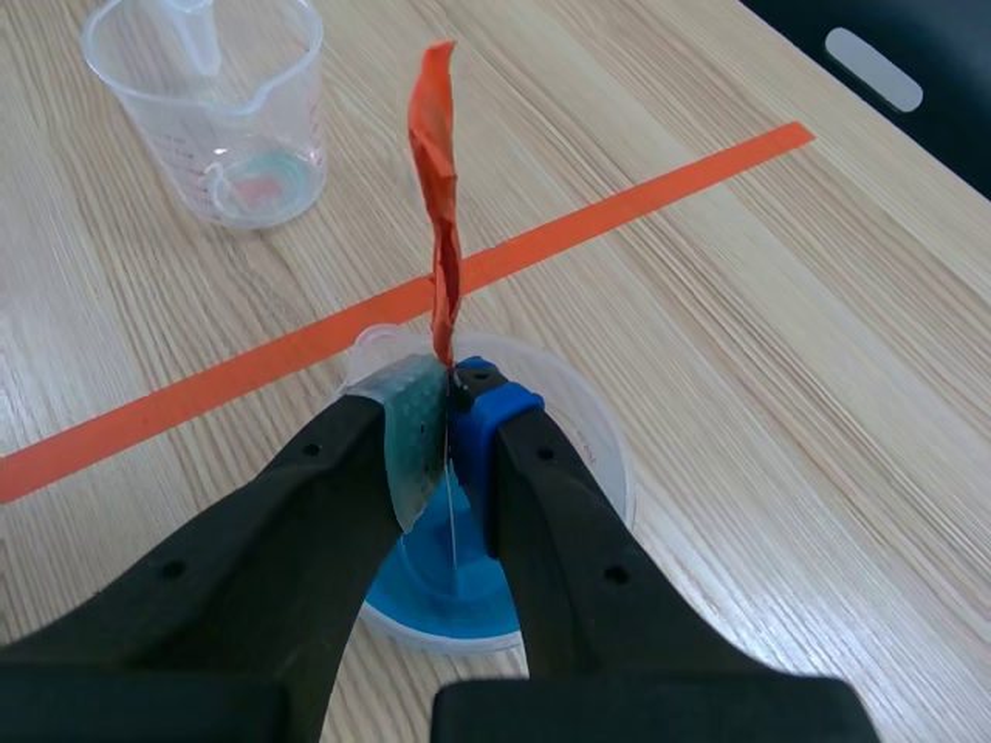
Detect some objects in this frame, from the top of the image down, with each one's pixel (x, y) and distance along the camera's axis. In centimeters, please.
1. clear measuring cup: [265, 136], 26.7 cm
2. orange tape strip: [39, 465], 24.7 cm
3. clear plastic cup: [437, 590], 22.1 cm

